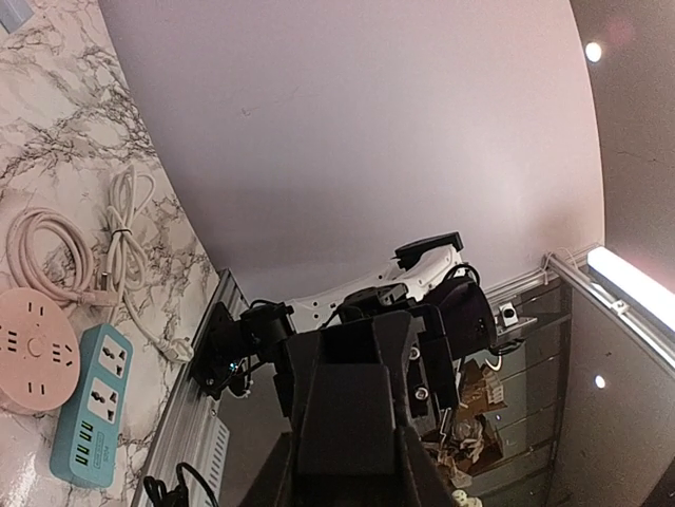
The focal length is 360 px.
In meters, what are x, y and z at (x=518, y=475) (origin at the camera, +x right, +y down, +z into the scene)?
(2.322, 2.860, 3.770)

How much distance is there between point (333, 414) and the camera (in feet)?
0.307

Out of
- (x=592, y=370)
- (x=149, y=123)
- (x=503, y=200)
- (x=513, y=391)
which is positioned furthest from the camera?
(x=513, y=391)

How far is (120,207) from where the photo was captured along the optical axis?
0.396m

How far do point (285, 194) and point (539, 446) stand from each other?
14.909 feet

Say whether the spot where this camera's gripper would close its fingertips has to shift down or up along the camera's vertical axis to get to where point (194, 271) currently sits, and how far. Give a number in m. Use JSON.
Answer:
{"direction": "up", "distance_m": 0.033}

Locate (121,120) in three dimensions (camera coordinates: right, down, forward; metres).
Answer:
(-0.365, -0.229, 0.477)

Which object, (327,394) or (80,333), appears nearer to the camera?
(327,394)

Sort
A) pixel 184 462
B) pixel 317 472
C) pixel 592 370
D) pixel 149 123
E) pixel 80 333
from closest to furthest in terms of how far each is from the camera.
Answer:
pixel 317 472, pixel 80 333, pixel 184 462, pixel 149 123, pixel 592 370

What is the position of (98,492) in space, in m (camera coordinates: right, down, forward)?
(-0.220, 0.207, 0.220)

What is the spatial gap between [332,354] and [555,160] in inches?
30.34

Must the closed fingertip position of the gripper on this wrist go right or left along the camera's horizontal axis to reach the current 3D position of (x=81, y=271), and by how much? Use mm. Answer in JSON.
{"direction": "left", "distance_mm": 281}

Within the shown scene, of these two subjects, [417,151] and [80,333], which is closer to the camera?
[80,333]

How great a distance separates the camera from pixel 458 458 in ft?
10.060

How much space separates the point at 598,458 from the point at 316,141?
12.828ft

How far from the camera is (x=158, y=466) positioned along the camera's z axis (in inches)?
12.31

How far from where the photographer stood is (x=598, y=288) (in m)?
0.632

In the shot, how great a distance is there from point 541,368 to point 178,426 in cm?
363.2

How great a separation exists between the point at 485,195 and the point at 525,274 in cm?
24.7

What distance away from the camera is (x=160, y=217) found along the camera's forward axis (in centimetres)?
53.2

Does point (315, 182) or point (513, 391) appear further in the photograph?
point (513, 391)

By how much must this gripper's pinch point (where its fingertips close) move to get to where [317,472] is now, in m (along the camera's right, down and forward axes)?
(-0.007, -0.003, -0.019)

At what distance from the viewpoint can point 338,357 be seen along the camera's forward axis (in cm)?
18.0

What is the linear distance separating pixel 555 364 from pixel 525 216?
3181mm

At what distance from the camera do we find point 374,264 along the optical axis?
76.4 centimetres

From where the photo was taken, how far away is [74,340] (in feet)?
0.812

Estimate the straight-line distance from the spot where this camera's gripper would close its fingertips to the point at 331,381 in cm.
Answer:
2.2
